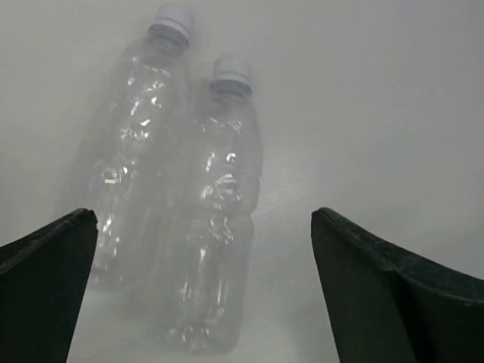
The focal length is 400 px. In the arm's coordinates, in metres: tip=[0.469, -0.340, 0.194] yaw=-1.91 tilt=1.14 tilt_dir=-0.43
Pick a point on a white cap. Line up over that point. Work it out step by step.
White cap: pixel (174, 15)
Where the gripper would land: (169, 244)
Error right in the picture ≈ -0.002 m
Error up in the picture ≈ 0.190 m
Picture right, in the arm's axes = (cos(yaw), sin(yaw)) = (cos(-1.91), sin(-1.91)) = (-0.333, -0.943)
Picture up, in the arm's axes = (-sin(yaw), cos(yaw)) = (0.943, -0.333)
Move = error right · picture right + error up · picture up = -0.002 · (-0.333, -0.943) + 0.190 · (0.943, -0.333) = (0.180, -0.061) m
Target = tip + move = (0.469, -0.340) + (0.180, -0.061) = (0.649, -0.401) m
Length of the move = √(0.180² + (-0.061)²) = 0.190 m
Already lined up (within 0.02 m)? 0.190 ≥ 0.02, so no
